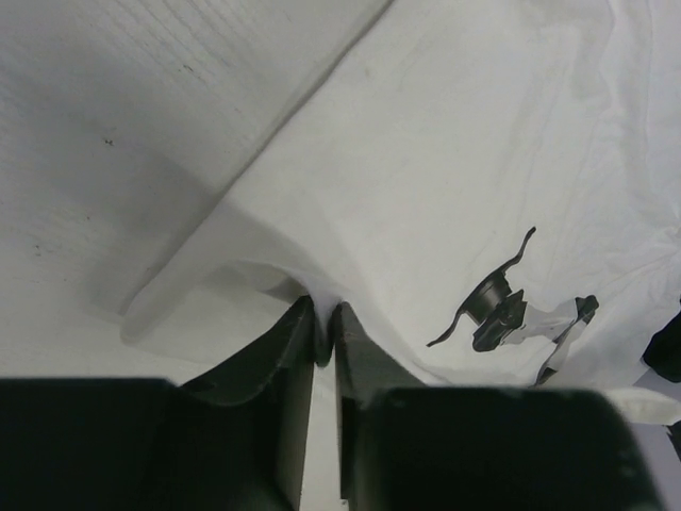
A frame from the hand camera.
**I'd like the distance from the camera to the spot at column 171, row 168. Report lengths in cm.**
Approximately 15.5 cm.

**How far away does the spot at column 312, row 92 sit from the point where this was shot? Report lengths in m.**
The depth is 0.166 m.

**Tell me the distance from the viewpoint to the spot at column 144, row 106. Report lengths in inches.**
Depth: 5.5 in.

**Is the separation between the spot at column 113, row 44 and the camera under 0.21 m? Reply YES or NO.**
YES

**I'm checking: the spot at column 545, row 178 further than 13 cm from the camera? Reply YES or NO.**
YES

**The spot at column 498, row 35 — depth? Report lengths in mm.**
Looks like 194 mm.

